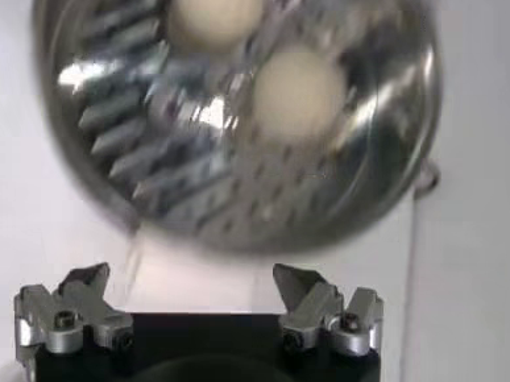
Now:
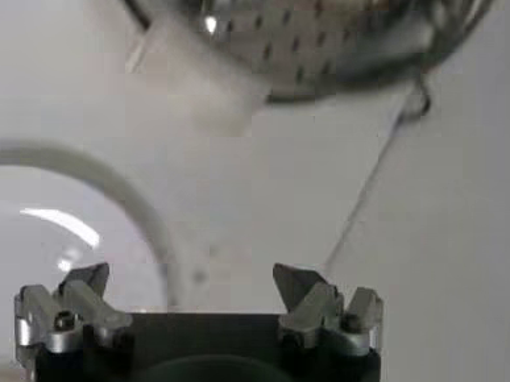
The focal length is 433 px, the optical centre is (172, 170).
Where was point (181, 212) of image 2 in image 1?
hidden
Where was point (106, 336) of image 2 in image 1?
on the gripper
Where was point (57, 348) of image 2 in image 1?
on the gripper
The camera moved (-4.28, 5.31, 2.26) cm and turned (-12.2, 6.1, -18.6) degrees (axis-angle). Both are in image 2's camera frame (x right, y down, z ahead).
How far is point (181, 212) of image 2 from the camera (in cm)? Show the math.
In image 1: hidden, so can't triangulate
Depth by eye: about 47.9 cm
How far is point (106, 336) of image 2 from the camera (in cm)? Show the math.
In image 1: it moves with the camera, so can't triangulate
Depth by eye: about 14.6 cm
